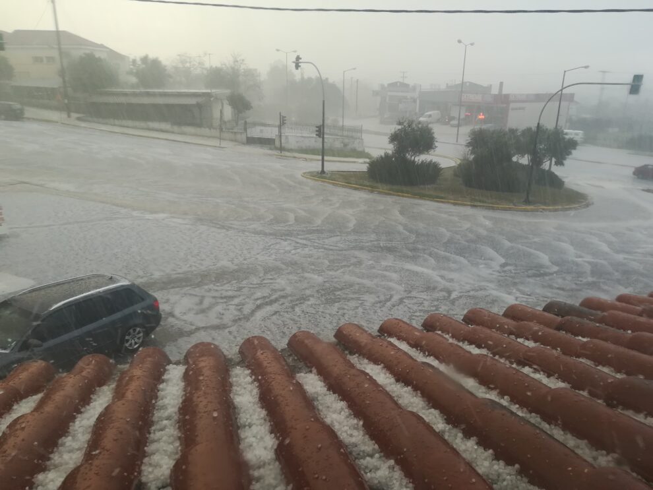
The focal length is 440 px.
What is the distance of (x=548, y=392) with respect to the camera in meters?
2.81

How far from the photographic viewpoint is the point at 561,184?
3061 cm

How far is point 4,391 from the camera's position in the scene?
339cm

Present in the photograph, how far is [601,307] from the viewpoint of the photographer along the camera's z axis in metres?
5.65

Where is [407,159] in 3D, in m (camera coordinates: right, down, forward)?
(5.33, -5.61, 28.95)

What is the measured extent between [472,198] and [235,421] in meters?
24.7

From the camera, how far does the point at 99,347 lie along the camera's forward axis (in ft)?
24.1

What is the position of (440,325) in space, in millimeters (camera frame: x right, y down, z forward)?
(1276, 902, 4965)

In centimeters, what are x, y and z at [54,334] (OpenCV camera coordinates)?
(-419, 137, 682)

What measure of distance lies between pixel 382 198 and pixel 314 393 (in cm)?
2145

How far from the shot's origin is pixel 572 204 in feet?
83.0

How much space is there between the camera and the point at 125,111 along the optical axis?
5253 centimetres

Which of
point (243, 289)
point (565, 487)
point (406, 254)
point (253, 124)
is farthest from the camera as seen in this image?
point (253, 124)

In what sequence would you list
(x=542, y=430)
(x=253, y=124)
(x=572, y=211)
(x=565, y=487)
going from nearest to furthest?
(x=565, y=487)
(x=542, y=430)
(x=572, y=211)
(x=253, y=124)

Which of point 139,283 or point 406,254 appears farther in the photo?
point 406,254

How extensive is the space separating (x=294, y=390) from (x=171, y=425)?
781mm

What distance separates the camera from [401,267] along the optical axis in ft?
41.7

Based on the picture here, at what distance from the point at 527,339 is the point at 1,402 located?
448 cm

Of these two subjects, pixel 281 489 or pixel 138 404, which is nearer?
pixel 281 489

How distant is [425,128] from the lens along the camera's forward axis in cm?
2977

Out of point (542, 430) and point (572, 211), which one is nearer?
point (542, 430)

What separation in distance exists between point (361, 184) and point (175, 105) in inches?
1327

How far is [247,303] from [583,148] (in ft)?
244
